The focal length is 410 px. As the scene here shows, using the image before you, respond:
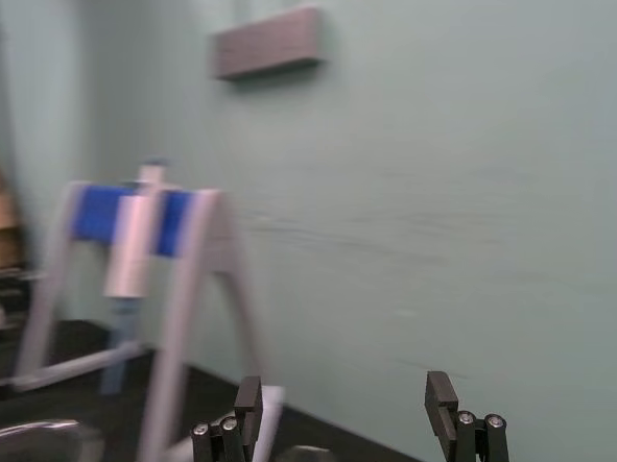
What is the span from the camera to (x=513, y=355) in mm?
591

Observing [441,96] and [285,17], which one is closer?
[441,96]

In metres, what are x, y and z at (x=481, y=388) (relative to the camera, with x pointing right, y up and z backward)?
(0.271, -0.246, -0.624)

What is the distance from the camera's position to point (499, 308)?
23.52 inches

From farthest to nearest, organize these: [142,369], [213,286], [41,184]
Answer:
[41,184]
[213,286]
[142,369]

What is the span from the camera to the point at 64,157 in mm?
1394

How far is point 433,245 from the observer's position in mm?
649

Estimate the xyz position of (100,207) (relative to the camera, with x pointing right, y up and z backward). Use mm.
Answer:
(-259, 30, -520)

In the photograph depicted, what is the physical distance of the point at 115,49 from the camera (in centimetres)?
113.6

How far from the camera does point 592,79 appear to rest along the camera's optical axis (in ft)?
1.652

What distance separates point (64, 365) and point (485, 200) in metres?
0.648

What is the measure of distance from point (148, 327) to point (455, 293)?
893mm

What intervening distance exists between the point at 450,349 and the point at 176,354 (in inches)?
17.71

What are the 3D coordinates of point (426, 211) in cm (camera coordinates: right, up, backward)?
(18.8, 3.1, -65.1)

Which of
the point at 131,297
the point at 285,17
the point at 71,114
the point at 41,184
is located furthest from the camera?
the point at 41,184

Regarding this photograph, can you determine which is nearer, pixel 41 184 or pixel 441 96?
pixel 441 96

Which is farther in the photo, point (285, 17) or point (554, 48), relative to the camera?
point (285, 17)

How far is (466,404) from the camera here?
25.27 inches

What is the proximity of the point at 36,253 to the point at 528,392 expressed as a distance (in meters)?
1.757

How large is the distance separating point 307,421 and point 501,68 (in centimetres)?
53.2

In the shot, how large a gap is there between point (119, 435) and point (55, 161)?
127.6 centimetres

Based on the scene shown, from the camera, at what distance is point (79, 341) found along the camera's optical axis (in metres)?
0.704

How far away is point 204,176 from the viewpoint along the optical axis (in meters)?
0.967
